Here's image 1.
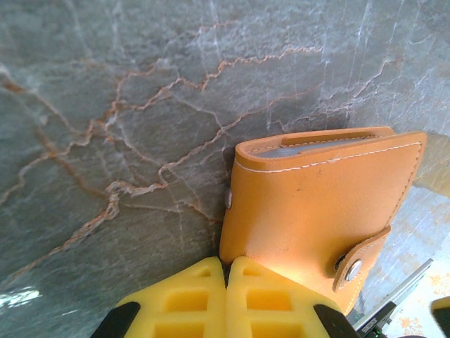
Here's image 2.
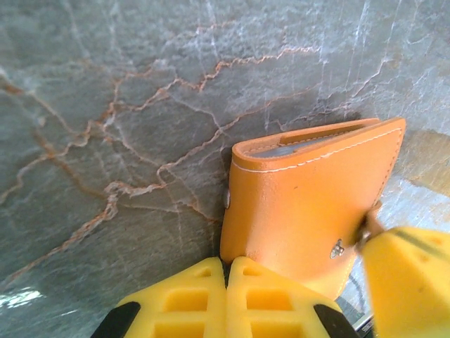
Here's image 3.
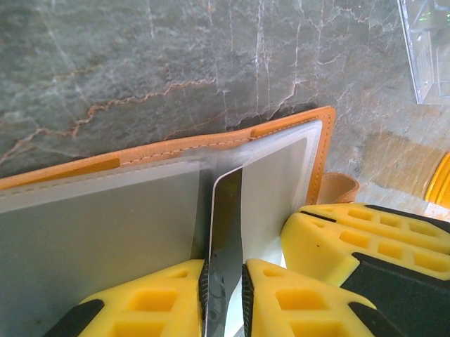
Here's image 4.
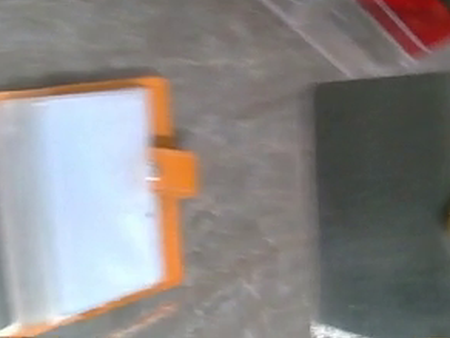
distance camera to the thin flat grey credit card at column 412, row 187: 15.0 centimeters.
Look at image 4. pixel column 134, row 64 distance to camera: 28.7 centimeters.
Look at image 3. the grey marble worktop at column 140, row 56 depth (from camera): 6.4 centimeters.
